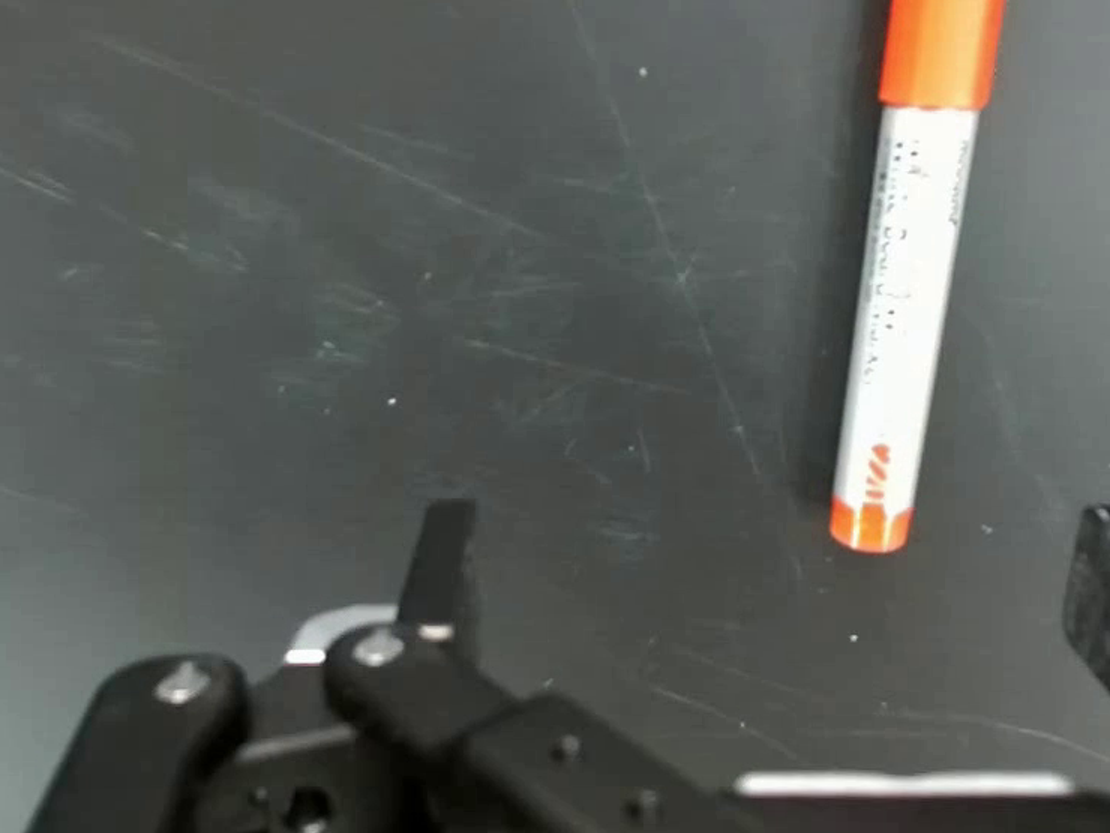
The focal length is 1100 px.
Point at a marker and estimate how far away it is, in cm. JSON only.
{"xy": [902, 326], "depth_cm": 21.4}
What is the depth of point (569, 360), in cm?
23.9
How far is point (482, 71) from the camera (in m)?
0.22
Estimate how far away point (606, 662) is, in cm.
26.7
